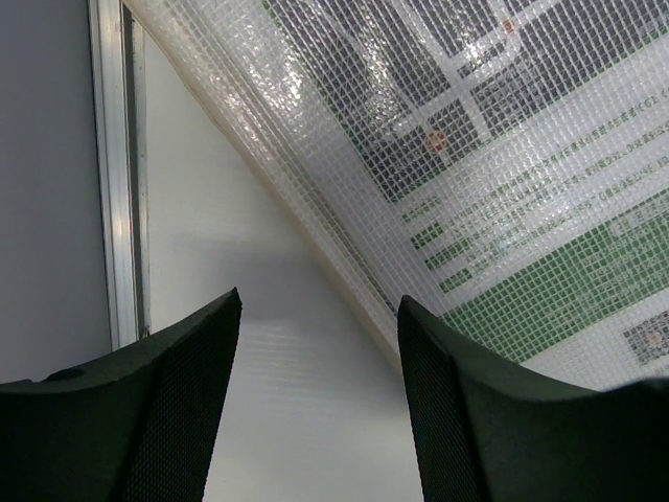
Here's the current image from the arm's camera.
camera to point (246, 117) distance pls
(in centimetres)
15.0
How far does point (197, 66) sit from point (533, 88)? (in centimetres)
12.1
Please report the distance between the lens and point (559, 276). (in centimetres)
16.4
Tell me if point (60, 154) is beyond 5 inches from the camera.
yes
